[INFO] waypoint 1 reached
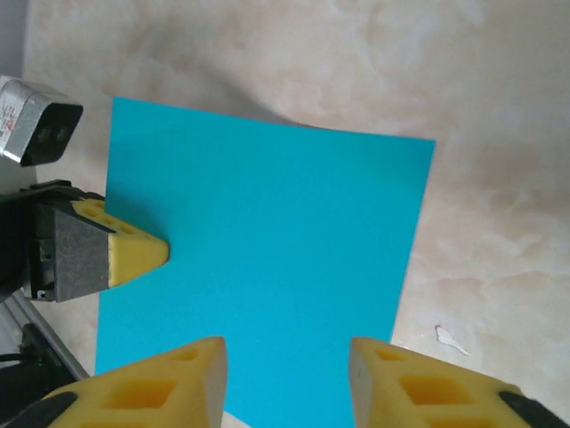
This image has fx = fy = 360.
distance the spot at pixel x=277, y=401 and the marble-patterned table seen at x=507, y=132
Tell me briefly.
19.2cm or so.
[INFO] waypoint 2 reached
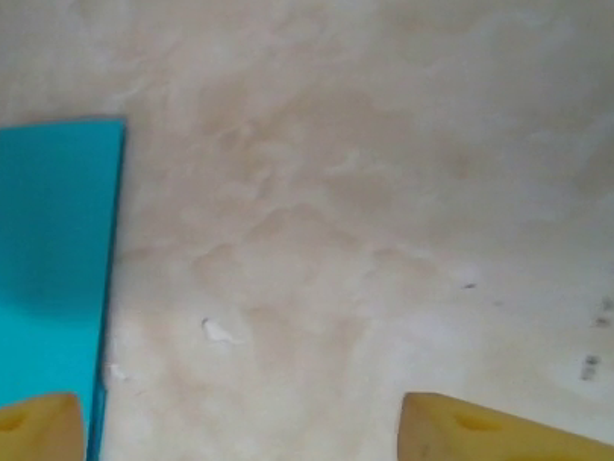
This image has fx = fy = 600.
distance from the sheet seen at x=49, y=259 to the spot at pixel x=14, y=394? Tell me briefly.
Around 6.5cm.
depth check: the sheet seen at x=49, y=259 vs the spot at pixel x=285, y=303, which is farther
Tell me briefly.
Looks like the sheet seen at x=49, y=259.
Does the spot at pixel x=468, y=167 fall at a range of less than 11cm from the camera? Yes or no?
No
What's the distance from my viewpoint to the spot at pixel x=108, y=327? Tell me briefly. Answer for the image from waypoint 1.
The spot at pixel x=108, y=327 sits about 25.2cm away.
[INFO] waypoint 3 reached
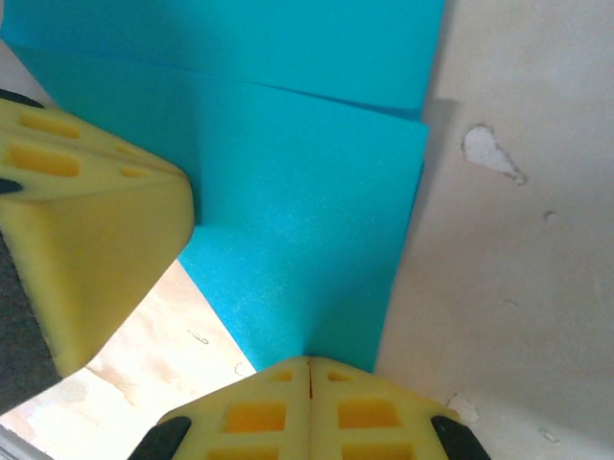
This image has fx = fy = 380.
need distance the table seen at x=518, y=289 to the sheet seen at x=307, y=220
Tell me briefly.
Around 4.0cm, point to point.
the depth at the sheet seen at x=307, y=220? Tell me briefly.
It's roughly 7.5cm from the lens.
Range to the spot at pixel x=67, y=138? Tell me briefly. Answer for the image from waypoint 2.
Maybe 25.2cm.
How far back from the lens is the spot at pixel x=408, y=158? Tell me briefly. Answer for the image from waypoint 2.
The depth is 17.8cm.
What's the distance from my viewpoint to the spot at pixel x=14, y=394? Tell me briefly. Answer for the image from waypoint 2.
Estimated at 26.2cm.
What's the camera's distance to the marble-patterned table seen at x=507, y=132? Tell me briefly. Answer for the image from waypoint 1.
15.2cm from the camera.
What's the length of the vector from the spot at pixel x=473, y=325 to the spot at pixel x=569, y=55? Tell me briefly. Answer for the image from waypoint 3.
About 4.7cm, straight-line.
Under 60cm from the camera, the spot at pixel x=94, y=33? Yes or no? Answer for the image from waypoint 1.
Yes
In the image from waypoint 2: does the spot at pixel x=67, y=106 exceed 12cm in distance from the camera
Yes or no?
Yes
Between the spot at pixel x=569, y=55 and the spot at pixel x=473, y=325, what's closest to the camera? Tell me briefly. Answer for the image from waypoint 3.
The spot at pixel x=569, y=55 is nearer the lens.
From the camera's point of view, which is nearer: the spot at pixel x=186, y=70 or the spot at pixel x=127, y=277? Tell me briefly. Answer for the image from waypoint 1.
The spot at pixel x=127, y=277 is closest.
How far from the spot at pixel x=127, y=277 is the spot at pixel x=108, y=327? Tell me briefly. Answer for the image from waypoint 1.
My estimate is 5.9cm.
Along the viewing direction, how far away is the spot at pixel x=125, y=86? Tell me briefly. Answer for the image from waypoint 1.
Close to 35.4cm.
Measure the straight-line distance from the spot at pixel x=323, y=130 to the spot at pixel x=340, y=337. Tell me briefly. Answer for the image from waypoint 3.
My estimate is 4.5cm.
